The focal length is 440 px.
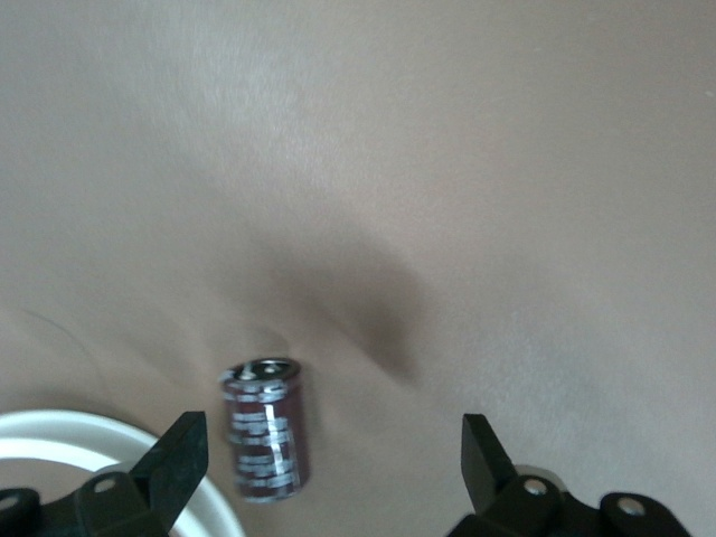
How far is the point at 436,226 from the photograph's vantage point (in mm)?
172

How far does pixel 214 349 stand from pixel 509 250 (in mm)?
127

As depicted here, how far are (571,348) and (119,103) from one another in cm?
20.5

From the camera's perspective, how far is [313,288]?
17.5cm

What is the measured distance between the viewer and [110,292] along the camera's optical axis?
173 millimetres

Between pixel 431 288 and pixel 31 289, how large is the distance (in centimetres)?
16.1

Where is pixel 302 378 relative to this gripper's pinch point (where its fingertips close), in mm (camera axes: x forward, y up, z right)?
(16, 19, -14)

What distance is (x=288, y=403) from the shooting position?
0.156 meters

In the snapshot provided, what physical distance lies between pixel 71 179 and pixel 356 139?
0.112 meters

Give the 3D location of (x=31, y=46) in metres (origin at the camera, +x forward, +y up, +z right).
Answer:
(0.160, 0.084, -0.122)

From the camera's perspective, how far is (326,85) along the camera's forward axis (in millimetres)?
164

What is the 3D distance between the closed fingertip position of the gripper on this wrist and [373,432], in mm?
25

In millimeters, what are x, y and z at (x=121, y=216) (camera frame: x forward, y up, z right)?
(169, 22, -94)

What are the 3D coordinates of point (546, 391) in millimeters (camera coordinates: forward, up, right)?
(183, -50, 78)

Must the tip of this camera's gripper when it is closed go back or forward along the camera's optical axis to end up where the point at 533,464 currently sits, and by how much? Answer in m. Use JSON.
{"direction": "forward", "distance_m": 0.023}

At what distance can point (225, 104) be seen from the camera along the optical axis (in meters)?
0.164

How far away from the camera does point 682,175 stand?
172 mm

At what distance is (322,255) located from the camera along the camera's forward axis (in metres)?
0.173

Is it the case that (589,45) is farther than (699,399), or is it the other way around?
(699,399)

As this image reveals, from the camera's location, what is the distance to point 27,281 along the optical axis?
17.2cm

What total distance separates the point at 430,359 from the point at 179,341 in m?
0.103

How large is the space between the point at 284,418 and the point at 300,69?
129 mm

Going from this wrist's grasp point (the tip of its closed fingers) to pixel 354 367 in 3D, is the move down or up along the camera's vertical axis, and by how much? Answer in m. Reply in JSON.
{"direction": "up", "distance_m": 0.023}
